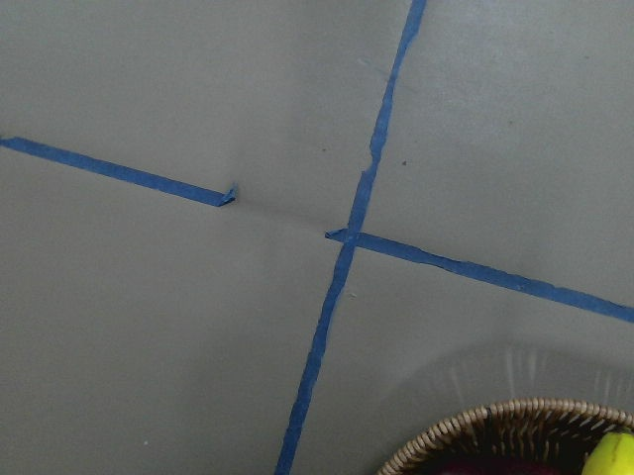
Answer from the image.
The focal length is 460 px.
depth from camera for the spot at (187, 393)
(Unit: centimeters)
31.1
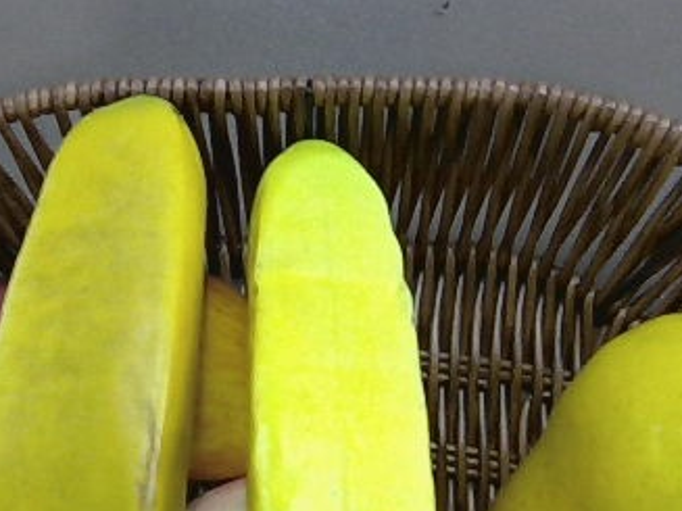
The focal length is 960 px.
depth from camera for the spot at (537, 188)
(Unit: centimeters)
25.8
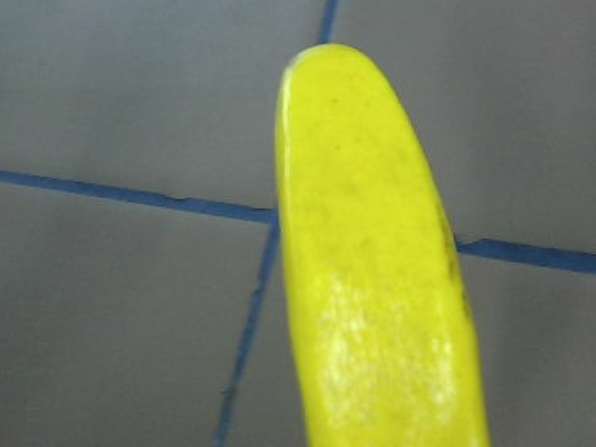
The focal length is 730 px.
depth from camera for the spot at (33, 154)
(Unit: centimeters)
64.7
